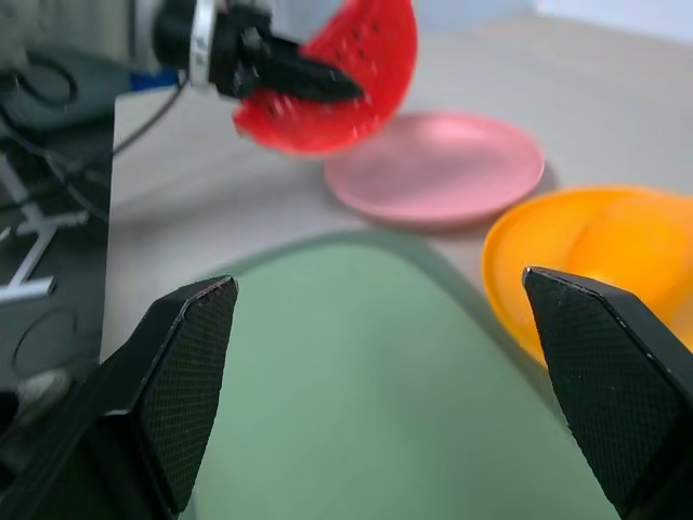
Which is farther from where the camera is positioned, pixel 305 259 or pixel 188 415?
pixel 305 259

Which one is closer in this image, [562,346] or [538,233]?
[562,346]

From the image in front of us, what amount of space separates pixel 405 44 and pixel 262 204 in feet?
0.576

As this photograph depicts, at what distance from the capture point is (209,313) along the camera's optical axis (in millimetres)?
82

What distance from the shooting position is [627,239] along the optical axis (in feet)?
0.722

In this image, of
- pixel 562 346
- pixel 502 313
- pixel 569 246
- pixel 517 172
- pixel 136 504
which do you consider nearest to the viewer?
pixel 136 504

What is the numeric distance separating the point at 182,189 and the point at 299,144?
0.155 metres

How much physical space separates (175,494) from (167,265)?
298 mm

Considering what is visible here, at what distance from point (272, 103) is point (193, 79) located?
0.055 metres

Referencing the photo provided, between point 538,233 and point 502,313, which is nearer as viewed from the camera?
point 502,313

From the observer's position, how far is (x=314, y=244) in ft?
1.092

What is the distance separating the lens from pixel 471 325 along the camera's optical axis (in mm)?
255

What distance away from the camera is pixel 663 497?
0.060 m

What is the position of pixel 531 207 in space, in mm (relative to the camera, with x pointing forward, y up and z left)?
(305, 38, -137)

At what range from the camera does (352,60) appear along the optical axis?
305 millimetres

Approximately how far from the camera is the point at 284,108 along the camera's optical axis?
31.2cm

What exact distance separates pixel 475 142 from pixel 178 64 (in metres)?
0.276

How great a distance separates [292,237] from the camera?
34.3cm

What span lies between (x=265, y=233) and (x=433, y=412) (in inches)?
7.83

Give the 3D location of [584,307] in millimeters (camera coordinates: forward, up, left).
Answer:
(77, -9, -44)

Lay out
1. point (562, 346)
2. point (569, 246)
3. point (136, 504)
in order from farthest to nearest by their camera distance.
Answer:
1. point (569, 246)
2. point (562, 346)
3. point (136, 504)

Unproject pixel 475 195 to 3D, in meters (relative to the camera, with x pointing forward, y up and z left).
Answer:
(0.349, 0.053, -0.111)

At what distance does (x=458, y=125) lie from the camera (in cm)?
43.6
